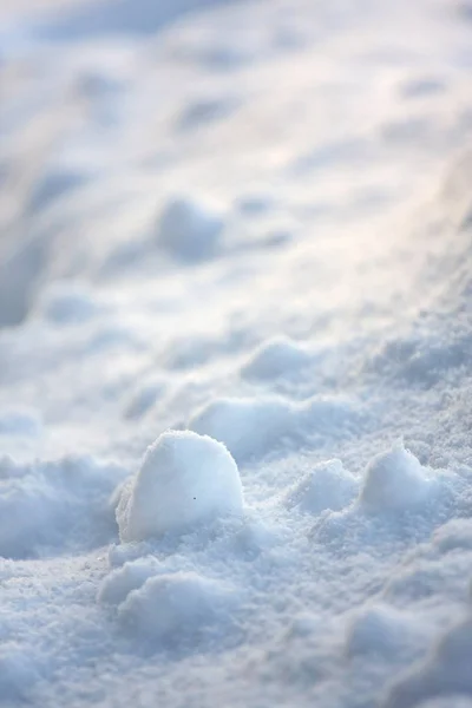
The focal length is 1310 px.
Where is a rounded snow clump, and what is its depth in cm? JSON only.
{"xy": [178, 487], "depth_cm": 85.1}
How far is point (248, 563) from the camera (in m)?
0.815
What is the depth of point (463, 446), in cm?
86.5
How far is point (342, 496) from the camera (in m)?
0.850
